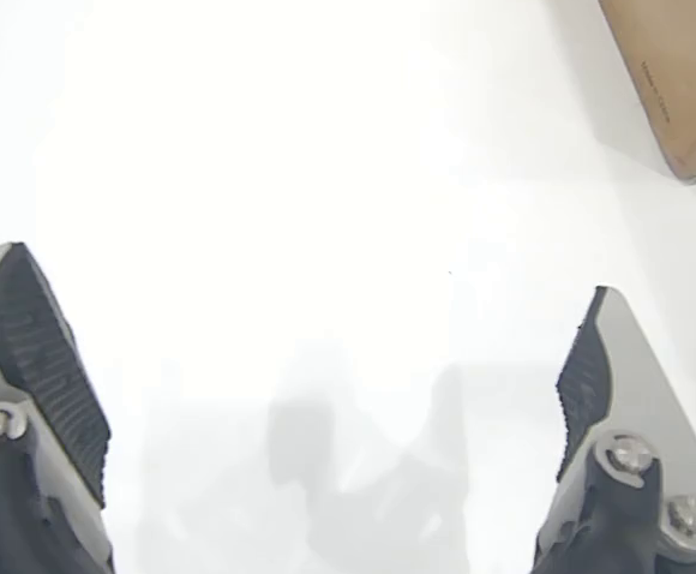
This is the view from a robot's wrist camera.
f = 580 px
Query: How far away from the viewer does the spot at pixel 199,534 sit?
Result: 21.1 cm
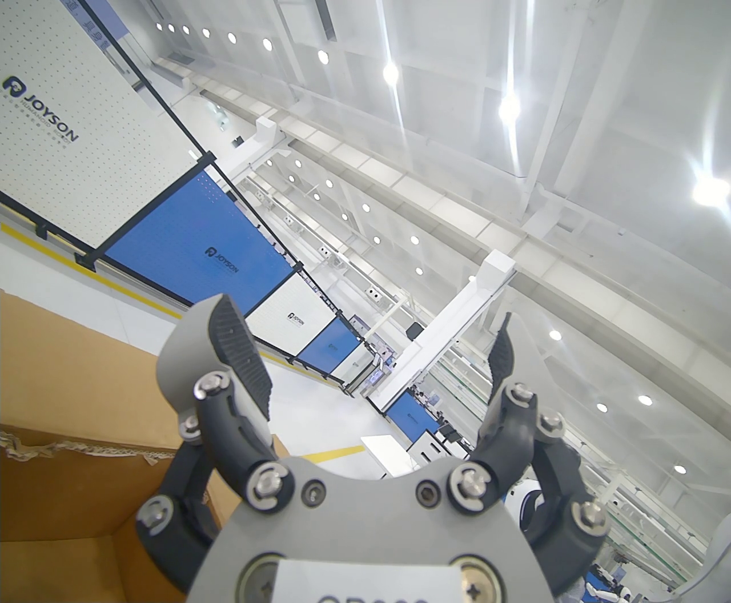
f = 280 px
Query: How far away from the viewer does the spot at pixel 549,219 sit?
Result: 779.3 cm
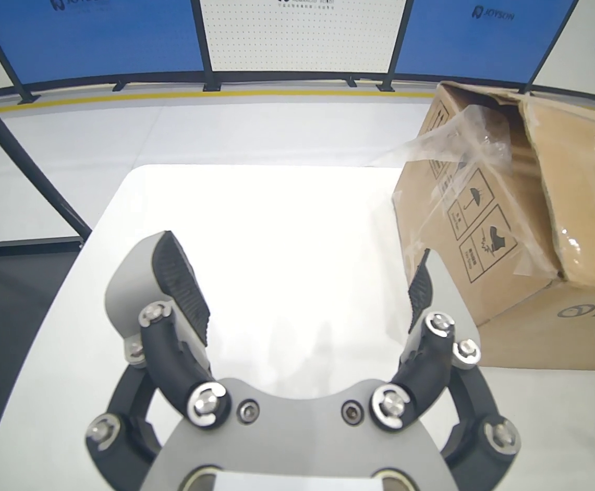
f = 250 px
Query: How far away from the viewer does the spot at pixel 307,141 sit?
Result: 153.1 cm
